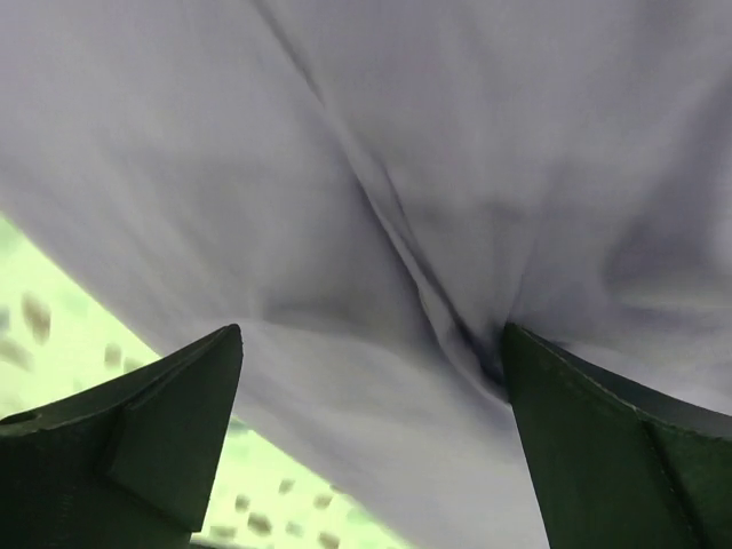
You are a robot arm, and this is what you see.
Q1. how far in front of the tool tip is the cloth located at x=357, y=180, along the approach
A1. 2.5 centimetres.

